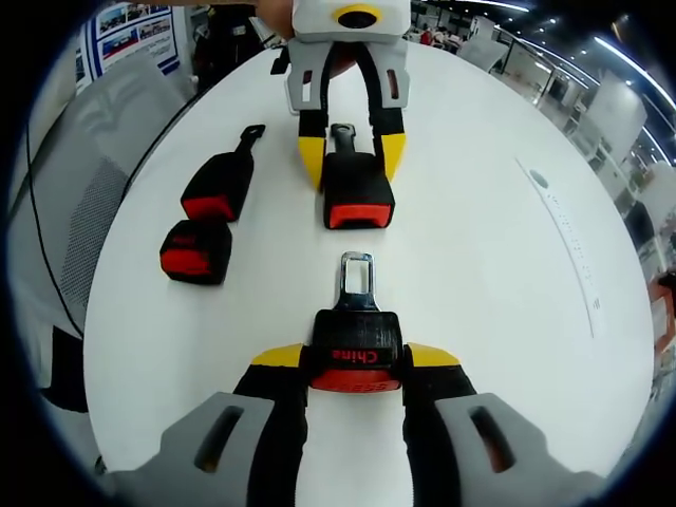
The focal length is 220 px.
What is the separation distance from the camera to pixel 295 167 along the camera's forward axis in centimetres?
21.4

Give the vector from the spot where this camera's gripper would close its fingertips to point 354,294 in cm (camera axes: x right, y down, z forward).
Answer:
(0.2, -3.6, 1.8)

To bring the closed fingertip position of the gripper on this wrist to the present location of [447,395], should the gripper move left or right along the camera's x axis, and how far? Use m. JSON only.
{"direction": "right", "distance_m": 0.033}

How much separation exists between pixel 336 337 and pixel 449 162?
24.7 centimetres

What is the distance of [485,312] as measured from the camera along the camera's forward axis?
0.149 meters

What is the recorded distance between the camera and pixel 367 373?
10.3 cm

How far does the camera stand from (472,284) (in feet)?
0.529

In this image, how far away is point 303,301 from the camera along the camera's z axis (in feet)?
0.480

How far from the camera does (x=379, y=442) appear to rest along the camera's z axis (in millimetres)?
101

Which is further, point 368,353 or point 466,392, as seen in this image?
point 368,353

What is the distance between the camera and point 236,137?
0.803ft

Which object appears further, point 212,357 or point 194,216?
point 194,216

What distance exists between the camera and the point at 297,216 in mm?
182

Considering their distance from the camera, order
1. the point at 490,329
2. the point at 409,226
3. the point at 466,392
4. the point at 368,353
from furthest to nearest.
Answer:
the point at 409,226 > the point at 490,329 > the point at 368,353 > the point at 466,392

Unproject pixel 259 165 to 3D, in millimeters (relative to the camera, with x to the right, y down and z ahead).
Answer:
(-91, -94, 214)

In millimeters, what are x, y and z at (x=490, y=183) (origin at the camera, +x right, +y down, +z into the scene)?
(189, -91, 236)

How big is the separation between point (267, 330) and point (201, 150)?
0.832 ft

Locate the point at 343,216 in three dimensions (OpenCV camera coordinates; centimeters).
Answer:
(0.0, -2.8, 16.3)

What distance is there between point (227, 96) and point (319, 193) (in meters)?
0.370

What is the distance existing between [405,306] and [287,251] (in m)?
0.094

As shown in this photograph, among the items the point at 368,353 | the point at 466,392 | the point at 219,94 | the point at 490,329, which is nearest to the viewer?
the point at 466,392

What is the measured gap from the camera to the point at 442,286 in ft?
0.520

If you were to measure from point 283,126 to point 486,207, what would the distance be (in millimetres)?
272

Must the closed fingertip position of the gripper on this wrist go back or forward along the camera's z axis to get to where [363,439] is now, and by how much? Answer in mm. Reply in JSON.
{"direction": "back", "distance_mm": 23}

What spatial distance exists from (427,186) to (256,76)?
20.04 inches

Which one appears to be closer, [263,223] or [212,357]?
[212,357]

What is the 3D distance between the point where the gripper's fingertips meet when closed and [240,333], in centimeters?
7.4
